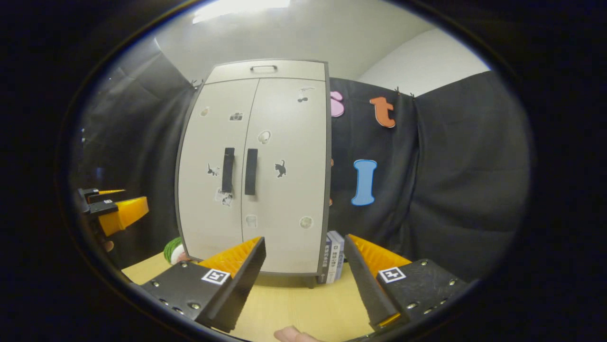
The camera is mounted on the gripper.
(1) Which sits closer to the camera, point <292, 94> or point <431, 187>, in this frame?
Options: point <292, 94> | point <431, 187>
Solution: point <292, 94>
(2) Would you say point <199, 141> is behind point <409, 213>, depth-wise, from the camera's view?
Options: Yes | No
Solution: No
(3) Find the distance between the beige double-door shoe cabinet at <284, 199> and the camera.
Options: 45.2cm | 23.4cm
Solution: 45.2cm
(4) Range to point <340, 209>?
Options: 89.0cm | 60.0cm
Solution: 89.0cm
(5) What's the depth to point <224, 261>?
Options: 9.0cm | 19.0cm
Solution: 9.0cm
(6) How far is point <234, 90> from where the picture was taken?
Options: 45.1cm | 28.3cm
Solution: 45.1cm
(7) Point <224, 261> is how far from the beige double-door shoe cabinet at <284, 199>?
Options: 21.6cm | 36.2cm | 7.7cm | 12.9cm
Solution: 36.2cm
